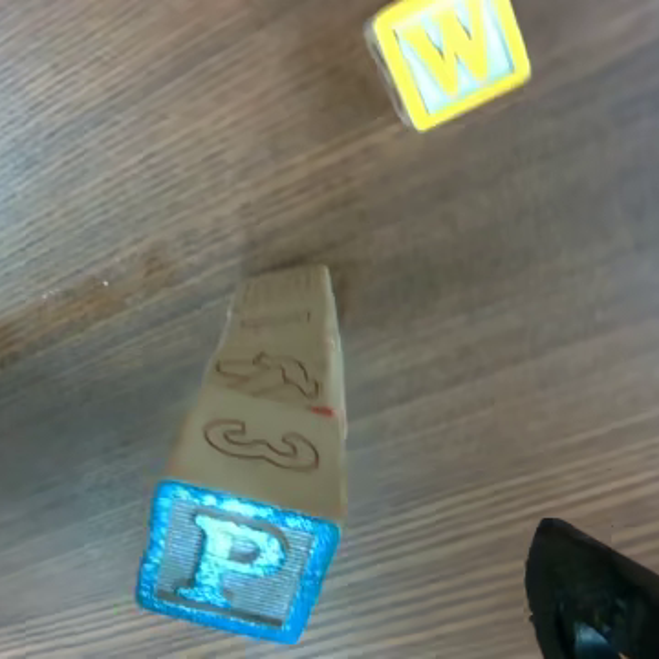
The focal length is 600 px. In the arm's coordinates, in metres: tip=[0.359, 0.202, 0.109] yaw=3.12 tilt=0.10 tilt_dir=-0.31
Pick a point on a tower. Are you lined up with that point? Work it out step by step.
Tower: at (273, 392)
Going straight down, the gripper lands at: (253, 546)
Gap right in the image ≈ 0.001 m
Gap up in the image ≈ 0.009 m
Image right, in the arm's axes = (cos(yaw), sin(yaw)) = (cos(3.12), sin(3.12)) = (-1.000, 0.022)
Image up, in the arm's axes = (-sin(yaw), cos(yaw)) = (-0.022, -1.000)
Move = gap right × image right + gap up × image up = 0.001 × (-1.000, 0.022) + 0.009 × (-0.022, -1.000) = (-0.001, -0.009) m
Target = tip + move = (0.359, 0.202) + (-0.001, -0.009) = (0.358, 0.193) m
Distance to move = √((-0.001)² + (-0.009)²) = 0.009 m
Lined up (within 0.02 m)? 0.009 < 0.02, so yes
